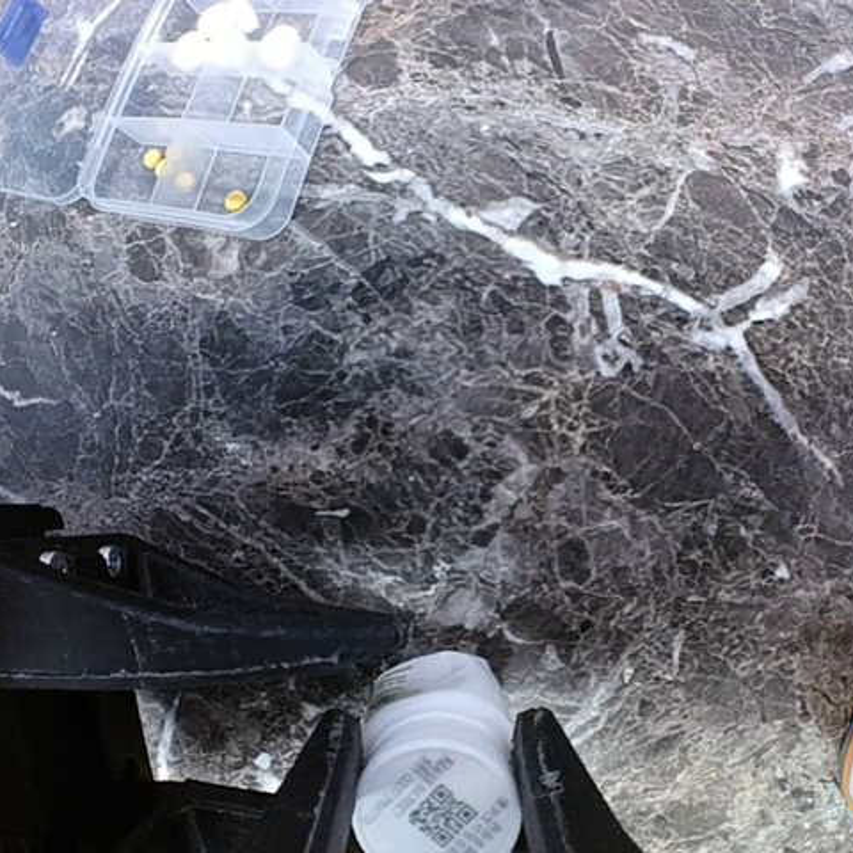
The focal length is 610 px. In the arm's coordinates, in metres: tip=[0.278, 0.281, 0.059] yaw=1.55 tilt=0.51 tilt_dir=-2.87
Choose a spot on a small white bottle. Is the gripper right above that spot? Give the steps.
Small white bottle: pixel (438, 781)
Where the gripper would land: (436, 737)
Error right in the image: about 0.002 m
Error up in the image: about 0.000 m
Image right, in the arm's axes = (cos(yaw), sin(yaw)) = (cos(1.55), sin(1.55)) = (0.021, 1.000)
Image up, in the arm's axes = (-sin(yaw), cos(yaw)) = (-1.000, 0.021)
Move = error right * image right + error up * image up = 0.002 * (0.021, 1.000) + 0.000 * (-1.000, 0.021) = (0.000, 0.002) m
Target = tip + move = (0.278, 0.281) + (0.000, 0.002) = (0.278, 0.283) m
Distance to move = sqrt(0.000^2 + 0.002^2) = 0.002 m
Lined up (within 0.02 m)? 0.002 < 0.02, so yes
